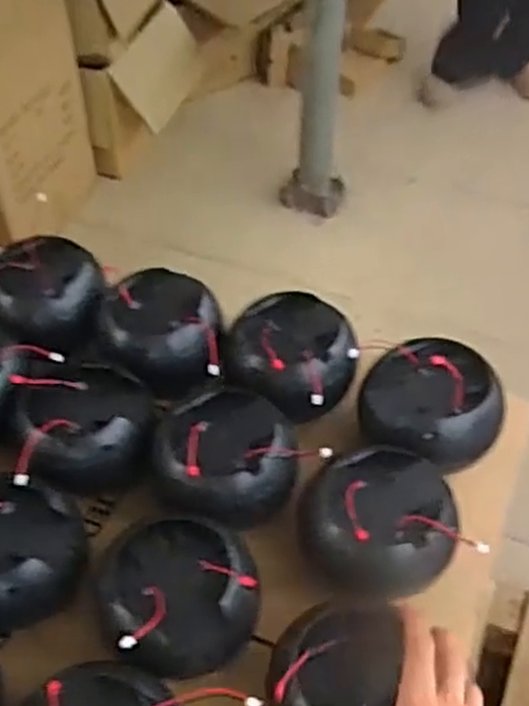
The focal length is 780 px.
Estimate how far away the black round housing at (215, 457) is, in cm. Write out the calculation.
Opposite edges: (150, 457), (298, 457)
Actual size ≈ 13.2 cm
Size in pixels = 298 − 150 = 148 px
Distance = focal length × actual size ÷ size in pixels = 780 × 13.2 ÷ 148 = 69.6 cm
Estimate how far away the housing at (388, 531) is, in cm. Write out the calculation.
Opposite edges: (296, 522), (459, 522)
Actual size ≈ 13.3 cm
Size in pixels = 459 − 296 = 163 px
Distance = focal length × actual size ÷ size in pixels = 780 × 13.3 ÷ 163 = 63.6 cm
